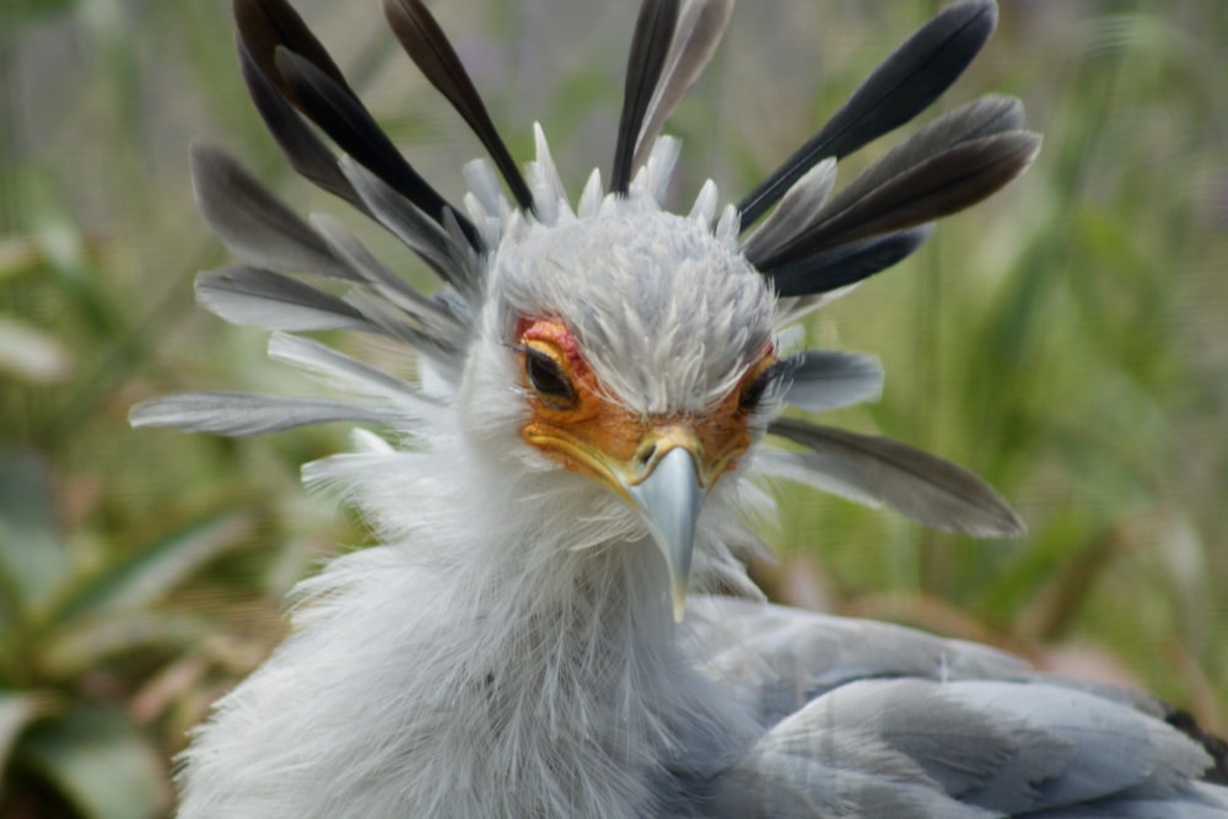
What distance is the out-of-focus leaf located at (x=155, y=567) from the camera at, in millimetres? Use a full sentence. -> The out-of-focus leaf located at (x=155, y=567) appears at a camera distance of 792 mm.
